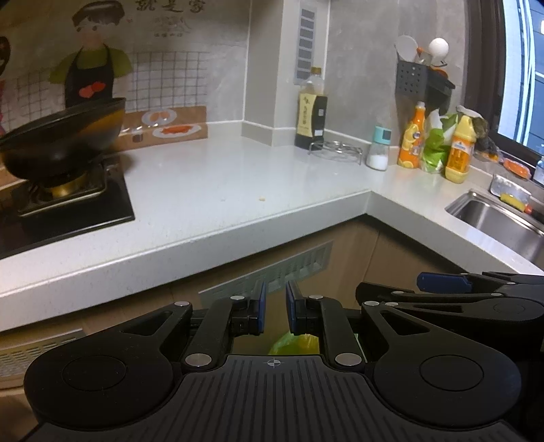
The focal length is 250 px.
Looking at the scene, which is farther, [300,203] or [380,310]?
[300,203]

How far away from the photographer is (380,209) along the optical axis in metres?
0.490

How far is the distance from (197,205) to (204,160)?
0.247 meters

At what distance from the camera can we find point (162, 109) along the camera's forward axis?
704mm

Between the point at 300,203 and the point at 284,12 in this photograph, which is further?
the point at 284,12

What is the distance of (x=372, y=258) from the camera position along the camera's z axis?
0.544 m

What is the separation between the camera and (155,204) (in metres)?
0.402

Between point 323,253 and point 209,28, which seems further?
point 209,28

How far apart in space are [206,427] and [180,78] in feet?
2.869

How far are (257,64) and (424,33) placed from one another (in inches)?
21.56

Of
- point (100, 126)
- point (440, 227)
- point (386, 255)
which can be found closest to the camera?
point (100, 126)

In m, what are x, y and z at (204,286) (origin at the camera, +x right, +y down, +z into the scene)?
(-0.106, 0.096, 0.375)

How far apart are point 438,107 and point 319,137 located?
456mm

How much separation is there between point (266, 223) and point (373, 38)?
669mm

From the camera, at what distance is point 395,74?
1.884 ft

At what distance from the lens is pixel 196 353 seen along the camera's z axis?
63 mm

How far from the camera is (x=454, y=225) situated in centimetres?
39.1

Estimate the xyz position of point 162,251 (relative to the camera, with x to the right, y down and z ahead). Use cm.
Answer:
(-14.0, 3.4, 30.0)

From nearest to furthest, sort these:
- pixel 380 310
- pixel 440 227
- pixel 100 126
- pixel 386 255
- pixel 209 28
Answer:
pixel 380 310 < pixel 100 126 < pixel 440 227 < pixel 386 255 < pixel 209 28

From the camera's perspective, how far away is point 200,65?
0.699 metres

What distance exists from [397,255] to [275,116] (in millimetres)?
543

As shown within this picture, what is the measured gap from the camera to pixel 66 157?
0.298m

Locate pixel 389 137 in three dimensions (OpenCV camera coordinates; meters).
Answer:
(0.319, -0.237, 0.616)
